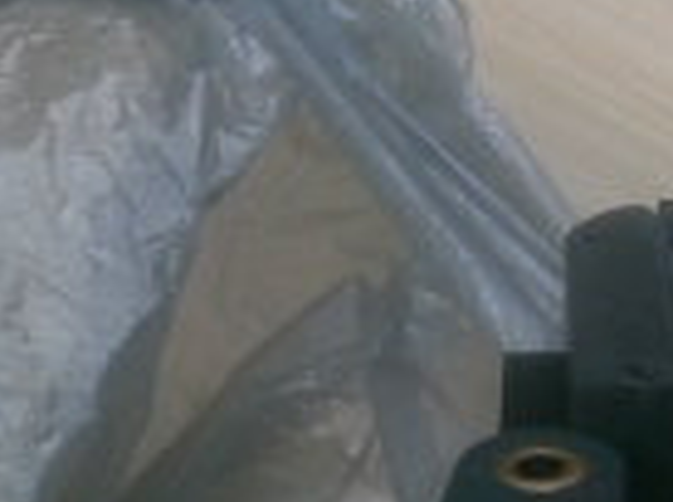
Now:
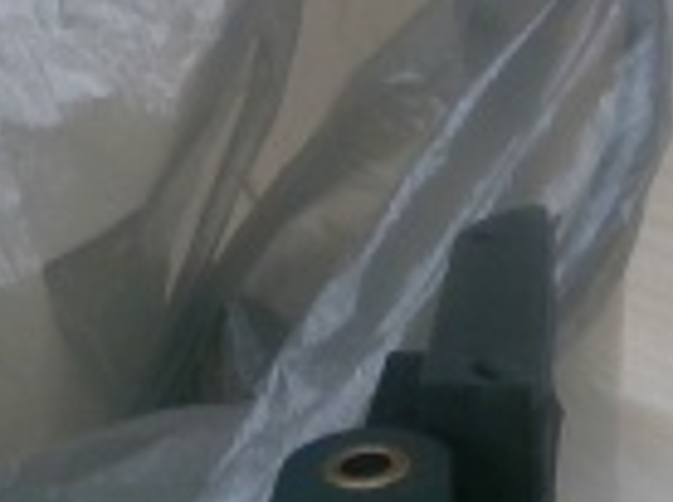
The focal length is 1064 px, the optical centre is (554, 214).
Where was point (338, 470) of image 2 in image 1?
on the gripper
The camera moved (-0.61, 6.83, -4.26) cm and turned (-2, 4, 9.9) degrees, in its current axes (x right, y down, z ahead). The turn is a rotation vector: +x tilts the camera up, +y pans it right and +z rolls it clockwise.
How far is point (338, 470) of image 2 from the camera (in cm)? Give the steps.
Same point in image 1: it moves with the camera, so can't triangulate
Estimated depth ≈ 6.9 cm
